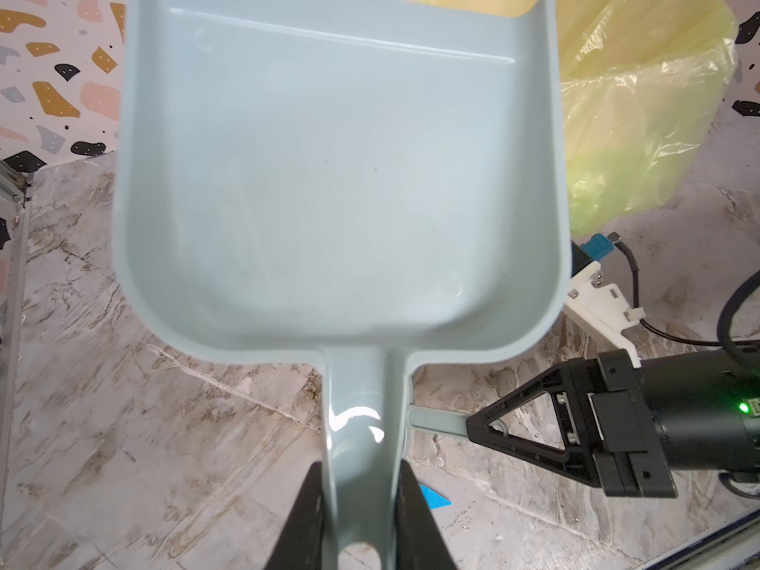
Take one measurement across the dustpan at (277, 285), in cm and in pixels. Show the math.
Physical span ≈ 11.5 cm
Opposite edges: (121, 285), (567, 285)
Span in the image = 567 - 121 = 446 px
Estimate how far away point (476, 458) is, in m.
0.331
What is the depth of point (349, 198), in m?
0.107
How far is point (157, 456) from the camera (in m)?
0.340
